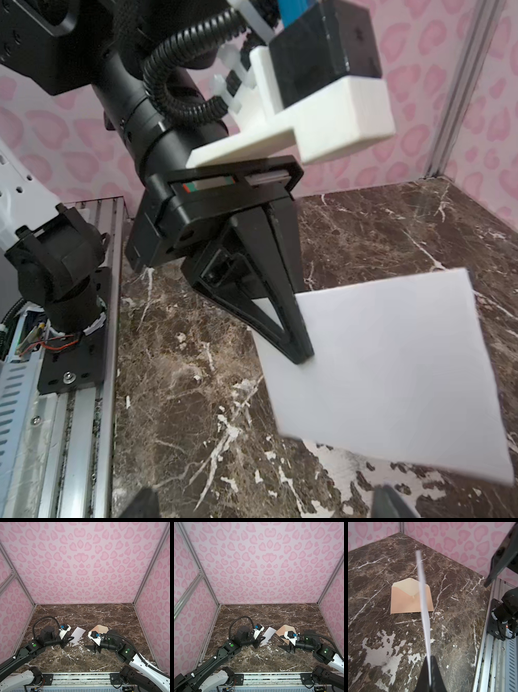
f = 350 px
> What is the Euclidean distance from the gripper fingertips to the letter located at (x=390, y=376)?
(A) 8.6cm
(B) 5.1cm
(C) 24.4cm
(D) 14.5cm
A
